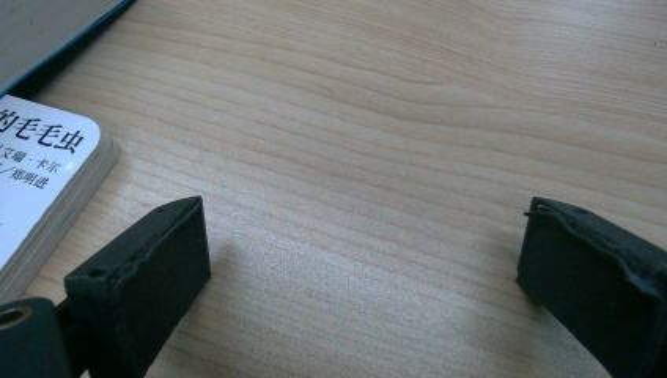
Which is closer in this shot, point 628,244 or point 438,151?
point 628,244

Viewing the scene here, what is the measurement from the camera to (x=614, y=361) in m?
0.061

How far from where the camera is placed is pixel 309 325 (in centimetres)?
9.1

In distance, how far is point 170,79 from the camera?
0.433ft

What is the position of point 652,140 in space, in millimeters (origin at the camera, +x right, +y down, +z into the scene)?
(110, -16, 117)

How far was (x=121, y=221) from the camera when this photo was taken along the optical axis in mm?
105

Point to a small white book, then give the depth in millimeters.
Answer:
(40, 172), 100 millimeters

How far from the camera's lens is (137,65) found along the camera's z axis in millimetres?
136

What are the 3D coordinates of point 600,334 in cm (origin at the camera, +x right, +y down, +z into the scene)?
(5.0, 2.7, 6.3)

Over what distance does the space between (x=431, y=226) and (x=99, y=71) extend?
5.45 inches

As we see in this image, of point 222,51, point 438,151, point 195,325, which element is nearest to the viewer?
point 195,325

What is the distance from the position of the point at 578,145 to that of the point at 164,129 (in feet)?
0.473

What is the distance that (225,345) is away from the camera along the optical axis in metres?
0.089

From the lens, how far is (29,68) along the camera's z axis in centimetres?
11.9

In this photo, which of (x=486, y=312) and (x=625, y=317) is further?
(x=486, y=312)

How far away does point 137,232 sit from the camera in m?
0.066

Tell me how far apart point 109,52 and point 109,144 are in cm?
5.3

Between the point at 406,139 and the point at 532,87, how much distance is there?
0.182 ft
